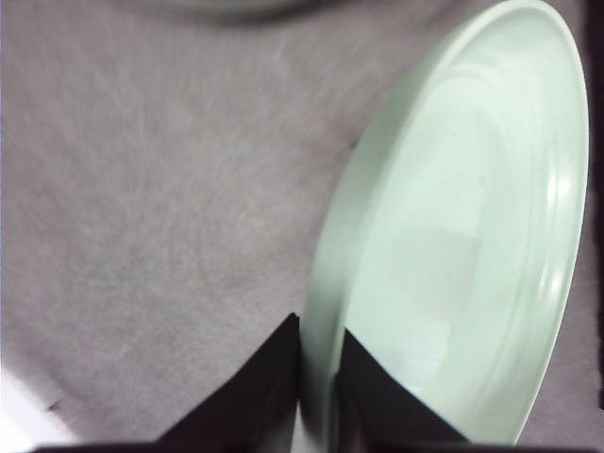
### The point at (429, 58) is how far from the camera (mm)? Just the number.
107

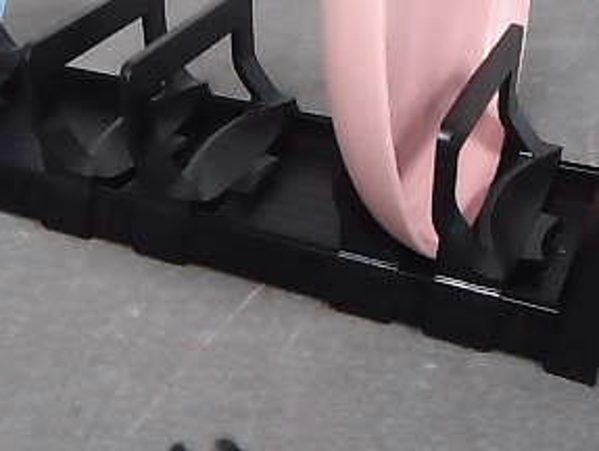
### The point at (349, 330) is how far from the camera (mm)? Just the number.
340

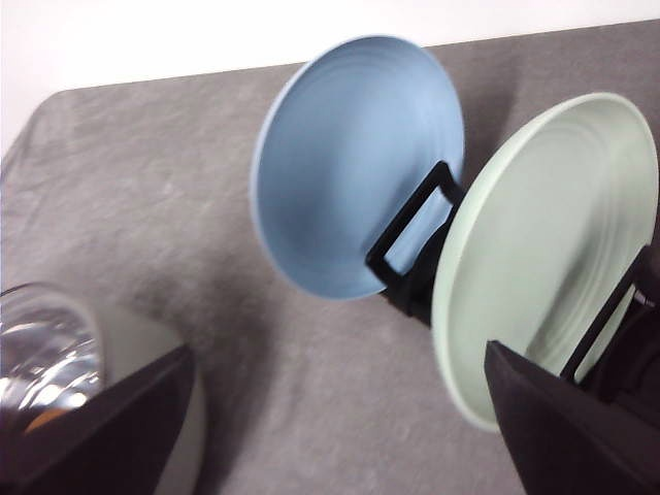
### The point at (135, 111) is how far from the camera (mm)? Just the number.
728

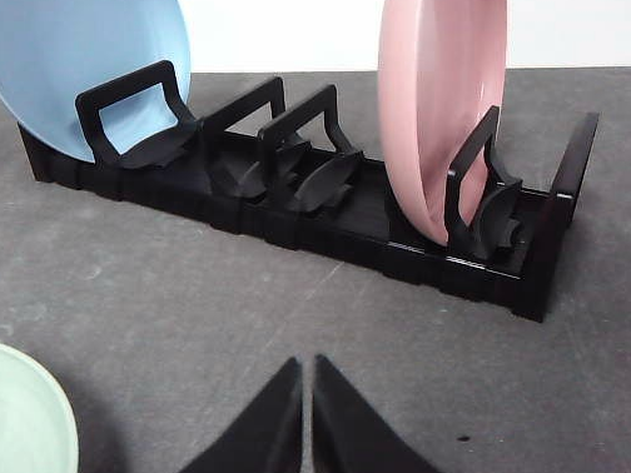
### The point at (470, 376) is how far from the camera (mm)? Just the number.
280

